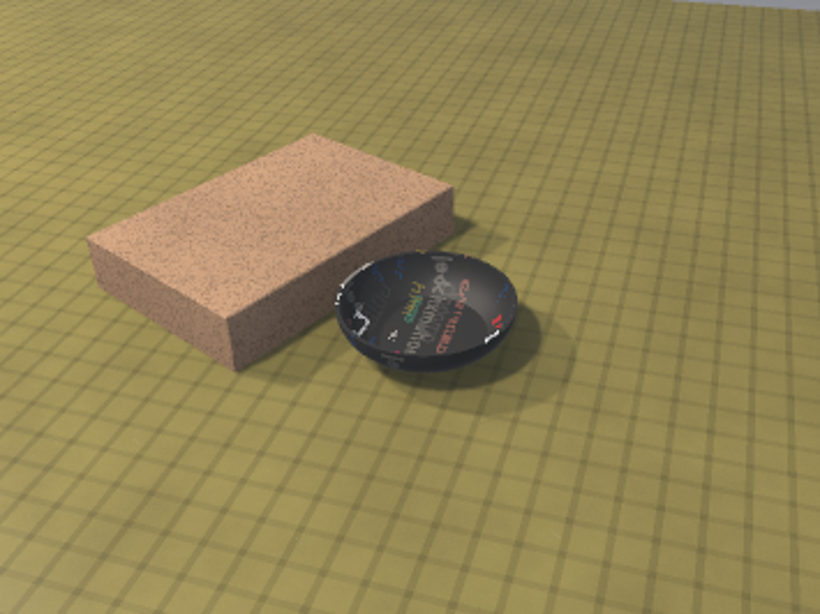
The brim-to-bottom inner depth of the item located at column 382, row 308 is 2.0 centimetres.
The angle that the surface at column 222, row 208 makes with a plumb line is 90°.
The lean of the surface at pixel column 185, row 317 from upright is 0°.
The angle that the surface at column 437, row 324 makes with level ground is 0°.
